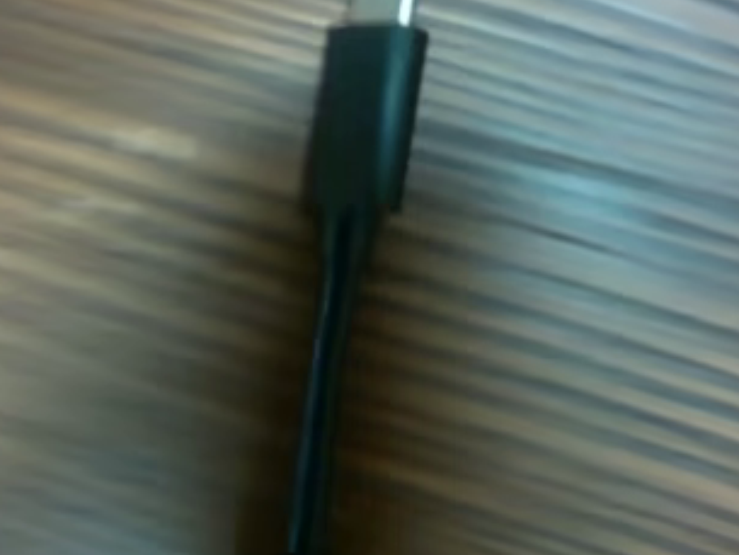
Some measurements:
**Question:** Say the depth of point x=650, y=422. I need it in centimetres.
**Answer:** I'd estimate 9.5 cm.

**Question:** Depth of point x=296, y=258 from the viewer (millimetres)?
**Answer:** The camera is 95 mm from point x=296, y=258.

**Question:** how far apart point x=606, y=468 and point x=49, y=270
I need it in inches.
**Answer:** About 2.8 in.

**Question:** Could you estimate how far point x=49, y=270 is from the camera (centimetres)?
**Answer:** The depth is 9.6 cm.

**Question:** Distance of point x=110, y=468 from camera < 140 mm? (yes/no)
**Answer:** yes

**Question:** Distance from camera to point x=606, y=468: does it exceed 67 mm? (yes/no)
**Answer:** yes

